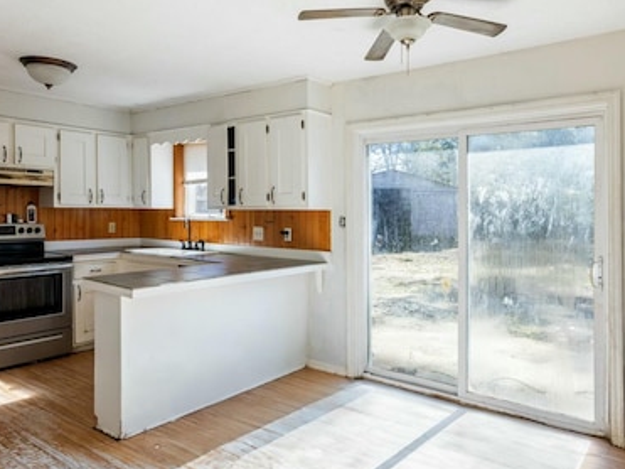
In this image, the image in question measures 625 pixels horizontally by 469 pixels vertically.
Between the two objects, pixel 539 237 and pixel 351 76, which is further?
pixel 351 76

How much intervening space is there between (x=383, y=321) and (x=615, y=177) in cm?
204

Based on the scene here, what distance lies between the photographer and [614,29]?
3.13 meters

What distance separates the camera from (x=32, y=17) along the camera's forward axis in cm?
292

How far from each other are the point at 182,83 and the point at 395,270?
2.43 metres

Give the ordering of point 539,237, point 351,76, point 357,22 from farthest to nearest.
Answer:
point 351,76
point 539,237
point 357,22

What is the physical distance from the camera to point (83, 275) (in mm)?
5078

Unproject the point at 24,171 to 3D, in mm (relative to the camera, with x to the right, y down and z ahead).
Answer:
(-2721, -600, 4859)

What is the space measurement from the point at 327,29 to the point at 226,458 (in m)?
2.60

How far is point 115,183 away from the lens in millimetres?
5627

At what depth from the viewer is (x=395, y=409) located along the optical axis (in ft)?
12.3

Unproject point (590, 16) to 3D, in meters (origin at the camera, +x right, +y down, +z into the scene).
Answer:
(1.56, -1.22, 2.91)

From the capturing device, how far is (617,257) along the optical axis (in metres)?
3.20

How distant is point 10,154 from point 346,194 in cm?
311

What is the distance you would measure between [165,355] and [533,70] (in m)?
3.10

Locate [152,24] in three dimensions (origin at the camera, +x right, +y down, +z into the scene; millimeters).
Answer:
(-958, -1257, 3065)

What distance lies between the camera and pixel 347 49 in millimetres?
3545

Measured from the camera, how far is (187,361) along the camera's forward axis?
363 cm

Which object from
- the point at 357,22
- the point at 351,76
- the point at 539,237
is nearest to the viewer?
the point at 357,22

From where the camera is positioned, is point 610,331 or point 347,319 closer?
point 610,331

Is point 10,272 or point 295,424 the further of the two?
point 10,272

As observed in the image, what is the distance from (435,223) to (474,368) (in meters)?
1.11

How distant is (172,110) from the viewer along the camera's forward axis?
5347 millimetres
